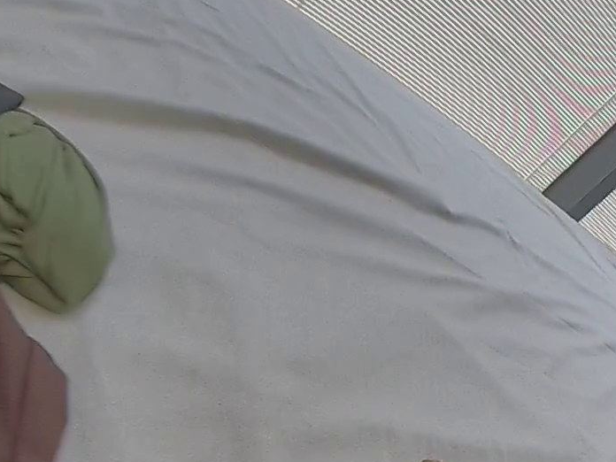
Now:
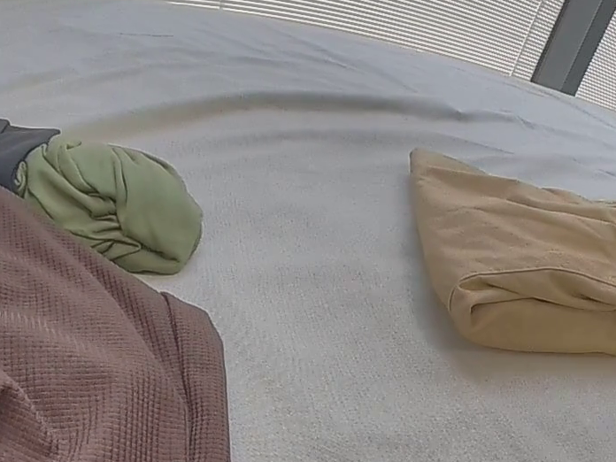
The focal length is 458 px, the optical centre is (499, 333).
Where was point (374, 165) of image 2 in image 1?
[325, 249]
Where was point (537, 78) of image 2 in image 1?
[550, 192]
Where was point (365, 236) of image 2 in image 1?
[270, 339]
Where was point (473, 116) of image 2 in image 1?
[462, 219]
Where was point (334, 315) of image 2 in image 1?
[192, 426]
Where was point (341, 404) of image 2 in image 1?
out of view
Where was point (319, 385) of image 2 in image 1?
out of view
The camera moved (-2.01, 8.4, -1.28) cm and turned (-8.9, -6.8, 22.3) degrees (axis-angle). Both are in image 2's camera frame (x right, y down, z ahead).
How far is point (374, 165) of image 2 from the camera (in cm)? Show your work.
In image 1: (325, 249)
Lens distortion: too large to triangulate
Depth ≈ 42.9 cm
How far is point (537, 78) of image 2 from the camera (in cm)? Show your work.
In image 1: (550, 192)
Lens distortion: too large to triangulate
Depth ≈ 140.8 cm
